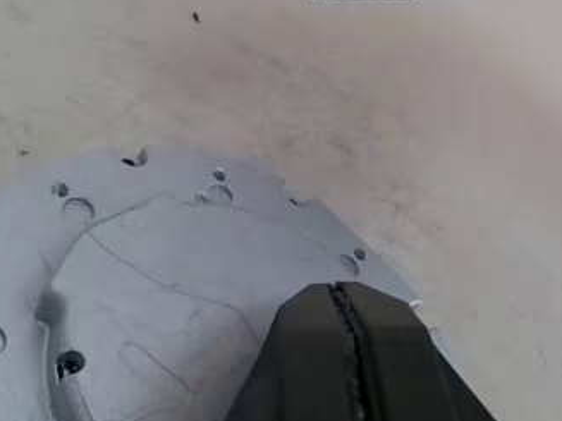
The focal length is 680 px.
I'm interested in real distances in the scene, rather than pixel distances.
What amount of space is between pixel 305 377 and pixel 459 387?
17 mm

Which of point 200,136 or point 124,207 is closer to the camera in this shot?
point 124,207

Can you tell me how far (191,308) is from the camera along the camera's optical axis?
104 millimetres

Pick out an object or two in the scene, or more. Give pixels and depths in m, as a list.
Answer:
- lid (140, 327): 0.099 m

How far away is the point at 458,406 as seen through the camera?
6.6 centimetres

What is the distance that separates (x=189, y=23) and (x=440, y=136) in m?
0.100

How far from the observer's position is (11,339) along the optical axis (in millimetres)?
94

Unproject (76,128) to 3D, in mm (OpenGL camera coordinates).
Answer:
(-53, 21, -174)

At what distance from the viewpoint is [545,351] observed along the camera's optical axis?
0.200 m

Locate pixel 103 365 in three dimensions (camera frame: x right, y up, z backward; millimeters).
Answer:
(-25, -22, -92)

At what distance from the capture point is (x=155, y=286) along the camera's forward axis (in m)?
0.105

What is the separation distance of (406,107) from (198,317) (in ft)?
0.566

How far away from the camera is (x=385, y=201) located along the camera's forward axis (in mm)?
214

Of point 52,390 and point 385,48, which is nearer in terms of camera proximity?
point 52,390

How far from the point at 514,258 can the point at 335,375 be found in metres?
0.166

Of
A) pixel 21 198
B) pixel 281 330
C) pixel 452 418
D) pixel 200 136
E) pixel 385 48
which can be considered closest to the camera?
pixel 452 418

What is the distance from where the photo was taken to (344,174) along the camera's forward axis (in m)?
0.214

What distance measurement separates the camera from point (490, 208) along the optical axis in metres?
0.238
